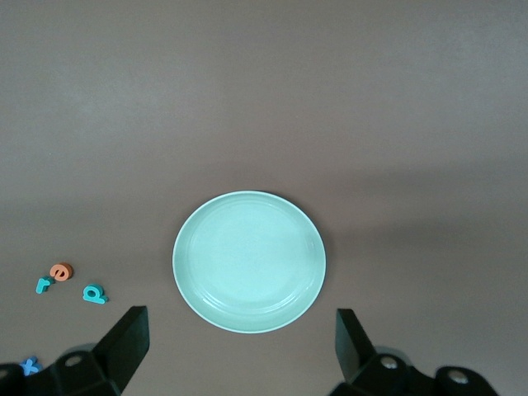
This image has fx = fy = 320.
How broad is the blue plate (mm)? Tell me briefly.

My estimate is 197mm.

